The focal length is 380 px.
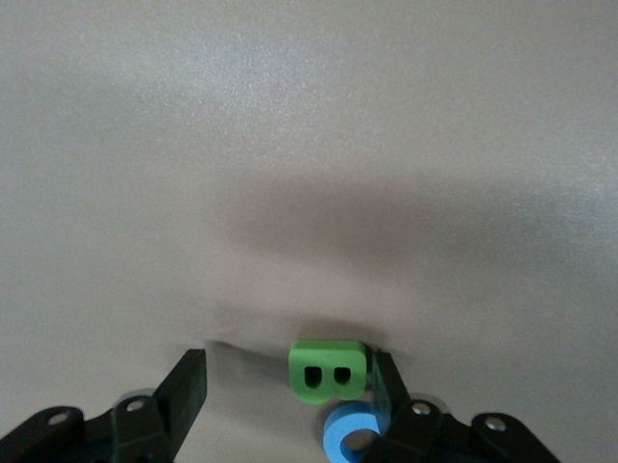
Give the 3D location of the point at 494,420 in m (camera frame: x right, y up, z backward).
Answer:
(0.050, -0.051, -0.102)

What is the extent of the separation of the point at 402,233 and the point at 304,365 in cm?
6.5

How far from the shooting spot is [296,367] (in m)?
0.150

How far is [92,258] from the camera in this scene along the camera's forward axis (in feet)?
0.511

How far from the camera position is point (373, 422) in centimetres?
15.2

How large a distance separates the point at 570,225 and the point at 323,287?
9.3 centimetres

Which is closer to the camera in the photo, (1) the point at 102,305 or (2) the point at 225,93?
(2) the point at 225,93

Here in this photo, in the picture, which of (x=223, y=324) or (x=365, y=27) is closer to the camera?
(x=365, y=27)

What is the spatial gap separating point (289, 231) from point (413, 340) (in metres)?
0.066

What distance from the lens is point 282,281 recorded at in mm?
149

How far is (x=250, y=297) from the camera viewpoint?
6.00 inches

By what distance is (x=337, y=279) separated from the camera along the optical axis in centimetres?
14.7

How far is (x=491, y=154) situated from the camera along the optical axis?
131mm

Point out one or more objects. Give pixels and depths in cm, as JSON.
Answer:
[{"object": "blue round letter", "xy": [350, 439], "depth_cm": 16.2}]

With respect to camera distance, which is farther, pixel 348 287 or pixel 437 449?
pixel 348 287

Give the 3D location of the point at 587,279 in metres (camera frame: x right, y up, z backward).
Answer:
(0.102, -0.016, -0.137)

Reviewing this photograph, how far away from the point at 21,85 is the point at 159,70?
0.056 meters

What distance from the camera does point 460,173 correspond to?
0.134 m
